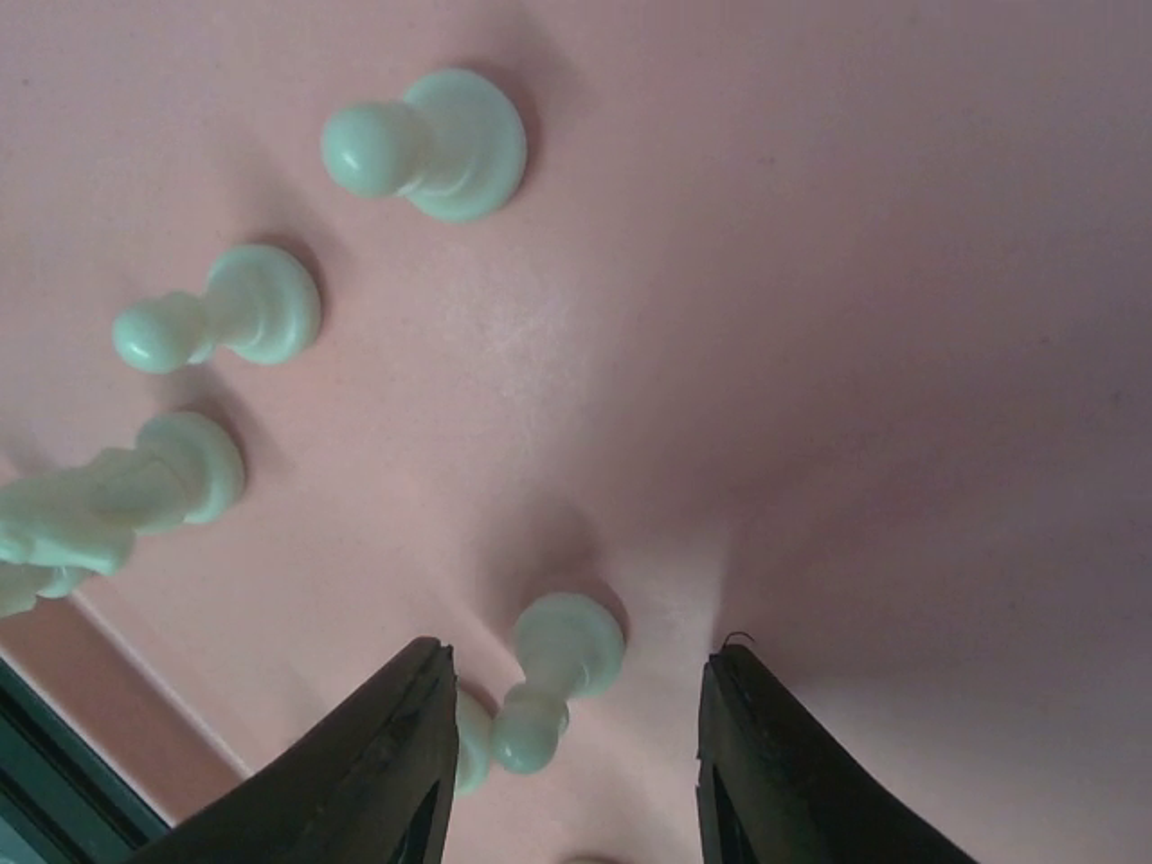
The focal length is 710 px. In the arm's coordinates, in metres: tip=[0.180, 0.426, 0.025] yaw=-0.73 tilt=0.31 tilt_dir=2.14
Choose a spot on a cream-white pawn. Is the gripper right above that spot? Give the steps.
Cream-white pawn: pixel (258, 306)
Spot straight below the gripper: (584, 680)
Gap right in the image: about -0.043 m
Gap up in the image: about 0.048 m
Image right, in the arm's axes = (cos(yaw), sin(yaw)) = (cos(-0.73), sin(-0.73)) = (0.745, -0.667)
Image up, in the arm's axes = (-sin(yaw), cos(yaw)) = (0.667, 0.745)
Move = gap right * image right + gap up * image up = -0.043 * (0.745, -0.667) + 0.048 * (0.667, 0.745) = (0.000, 0.064) m
New position = tip + move = (0.180, 0.426) + (0.000, 0.064) = (0.180, 0.490) m
Distance to move = sqrt(0.000^2 + 0.064^2) = 0.064 m
Lined up (within 0.02 m)? 0.064 >= 0.02, so no
